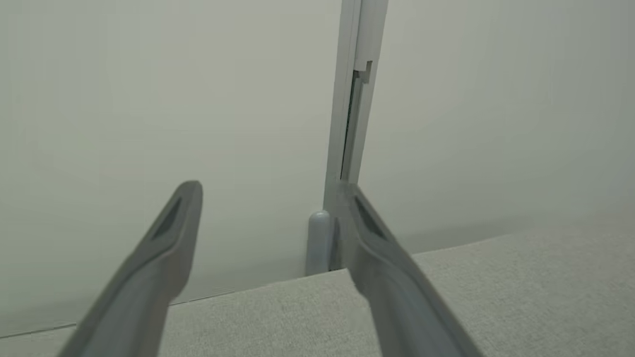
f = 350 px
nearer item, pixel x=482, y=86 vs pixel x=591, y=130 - pixel x=482, y=86
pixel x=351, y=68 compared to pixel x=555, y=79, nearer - pixel x=351, y=68
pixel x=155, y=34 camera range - 401 millimeters
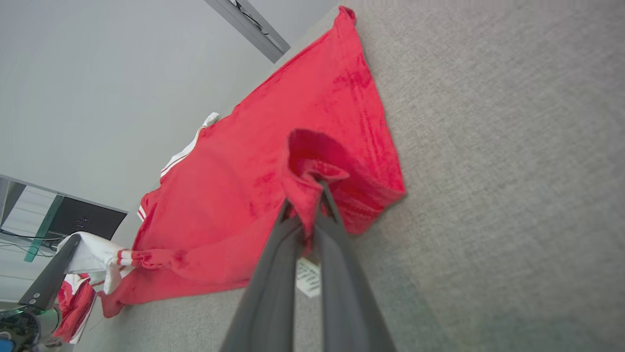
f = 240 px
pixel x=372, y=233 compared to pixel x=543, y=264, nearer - pixel x=543, y=264
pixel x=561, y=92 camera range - 105 millimeters
